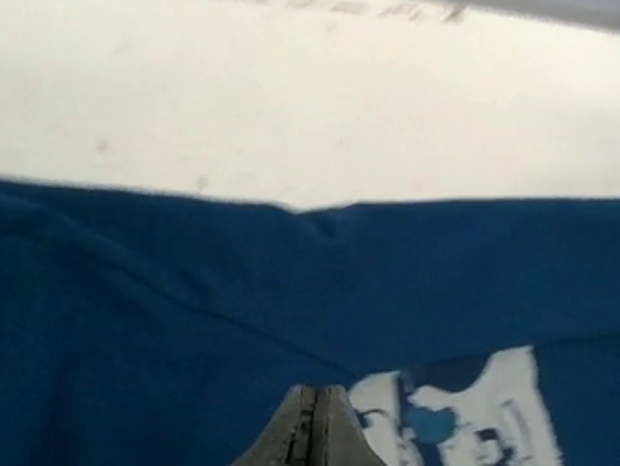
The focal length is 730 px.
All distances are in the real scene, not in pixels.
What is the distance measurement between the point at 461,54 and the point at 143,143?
8.75 inches

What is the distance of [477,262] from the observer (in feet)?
1.274

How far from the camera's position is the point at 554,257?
42.2 cm

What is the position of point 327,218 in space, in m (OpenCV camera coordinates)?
(0.009, -0.007, 0.348)

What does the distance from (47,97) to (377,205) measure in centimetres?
16.1

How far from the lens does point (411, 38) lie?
1.407 ft

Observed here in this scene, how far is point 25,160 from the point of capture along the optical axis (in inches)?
11.34

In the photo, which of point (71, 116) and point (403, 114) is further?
point (403, 114)

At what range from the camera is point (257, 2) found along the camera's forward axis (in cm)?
37.6

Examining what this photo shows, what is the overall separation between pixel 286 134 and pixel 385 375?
0.126 metres

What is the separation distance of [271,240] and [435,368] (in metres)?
0.106

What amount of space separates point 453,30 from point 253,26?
0.480 feet

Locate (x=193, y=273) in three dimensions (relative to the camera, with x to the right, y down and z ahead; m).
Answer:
(-0.047, 0.017, 0.302)

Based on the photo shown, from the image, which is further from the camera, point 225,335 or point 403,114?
point 403,114

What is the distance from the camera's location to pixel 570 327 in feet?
1.342

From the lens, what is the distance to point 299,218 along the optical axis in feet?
1.109

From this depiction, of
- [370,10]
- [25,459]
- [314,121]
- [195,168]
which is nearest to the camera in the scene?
[25,459]

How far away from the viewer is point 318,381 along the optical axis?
1.026 ft

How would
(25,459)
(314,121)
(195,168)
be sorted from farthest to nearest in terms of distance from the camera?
1. (314,121)
2. (195,168)
3. (25,459)

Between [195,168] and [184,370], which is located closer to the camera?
[184,370]

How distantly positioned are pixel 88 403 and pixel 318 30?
0.229 m

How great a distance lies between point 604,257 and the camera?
1.462 feet

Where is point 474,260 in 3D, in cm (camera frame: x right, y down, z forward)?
(8.9, 1.5, 38.7)
